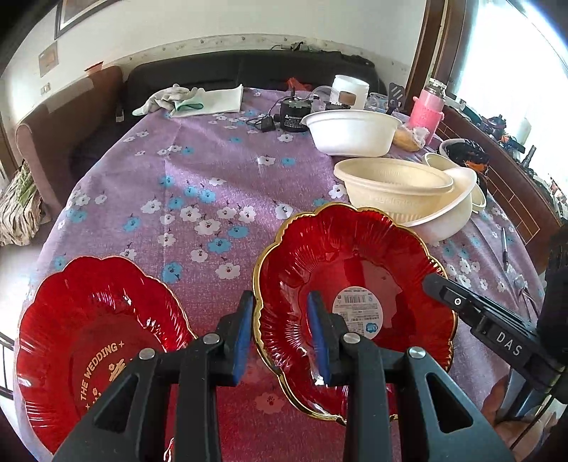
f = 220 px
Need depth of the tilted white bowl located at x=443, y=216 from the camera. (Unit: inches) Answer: around 6.5 inches
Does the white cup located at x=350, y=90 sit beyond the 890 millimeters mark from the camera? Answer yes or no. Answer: no
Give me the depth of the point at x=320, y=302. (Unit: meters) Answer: around 0.107 meters
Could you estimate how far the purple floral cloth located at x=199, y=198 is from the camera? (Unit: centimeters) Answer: around 24.7 centimeters
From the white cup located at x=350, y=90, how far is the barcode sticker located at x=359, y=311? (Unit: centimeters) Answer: around 45.2 centimeters
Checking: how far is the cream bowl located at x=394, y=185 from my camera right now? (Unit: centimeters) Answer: around 17.1 centimeters
